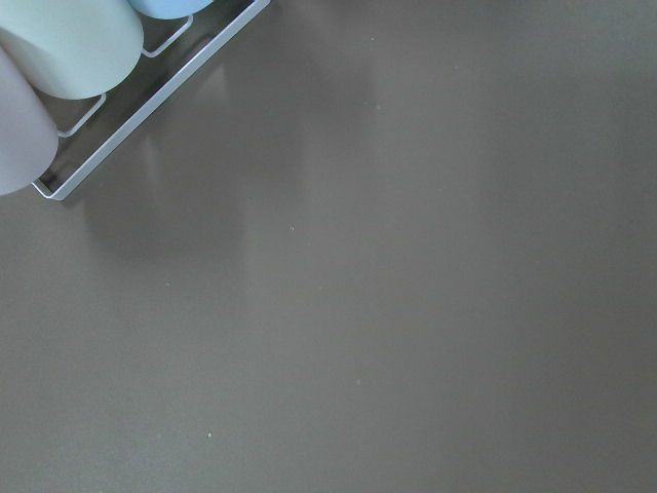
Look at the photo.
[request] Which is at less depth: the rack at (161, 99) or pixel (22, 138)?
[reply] pixel (22, 138)
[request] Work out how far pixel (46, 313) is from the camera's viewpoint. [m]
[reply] 0.366
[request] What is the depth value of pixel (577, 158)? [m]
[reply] 0.352
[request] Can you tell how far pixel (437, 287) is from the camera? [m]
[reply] 0.354
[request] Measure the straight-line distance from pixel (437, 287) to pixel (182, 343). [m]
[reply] 0.196
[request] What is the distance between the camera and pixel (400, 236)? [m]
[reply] 0.356
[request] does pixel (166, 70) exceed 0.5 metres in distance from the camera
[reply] Nope
